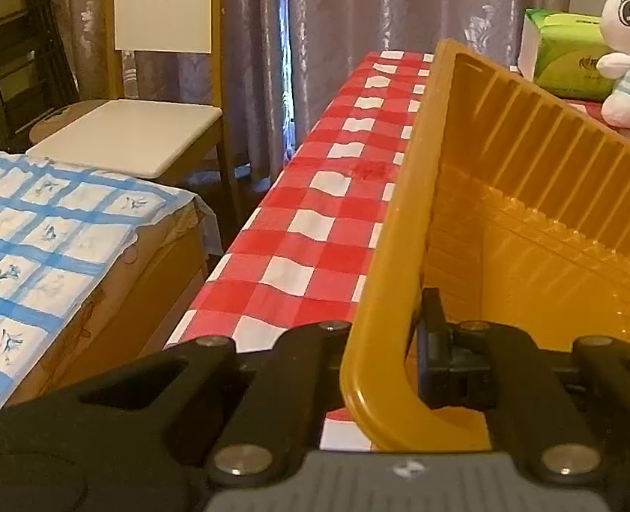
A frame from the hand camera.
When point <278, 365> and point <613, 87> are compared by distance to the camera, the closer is point <278, 365>.
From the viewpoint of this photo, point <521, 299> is 10.1 inches away.
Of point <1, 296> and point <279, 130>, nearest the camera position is point <1, 296>.
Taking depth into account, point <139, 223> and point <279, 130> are 37.1 inches apart.
